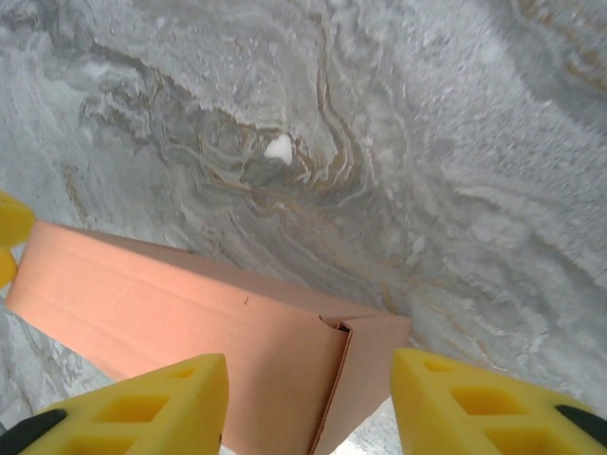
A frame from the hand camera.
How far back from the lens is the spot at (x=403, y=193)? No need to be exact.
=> ~8in
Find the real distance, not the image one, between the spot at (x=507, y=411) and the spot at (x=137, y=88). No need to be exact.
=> ~13in
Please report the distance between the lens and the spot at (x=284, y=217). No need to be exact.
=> ~9in
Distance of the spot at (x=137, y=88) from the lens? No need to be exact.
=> ~12in
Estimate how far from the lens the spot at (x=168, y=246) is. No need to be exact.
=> ~10in
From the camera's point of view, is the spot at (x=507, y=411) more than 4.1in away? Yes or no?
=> no
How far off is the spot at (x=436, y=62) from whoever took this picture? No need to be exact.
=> ~8in
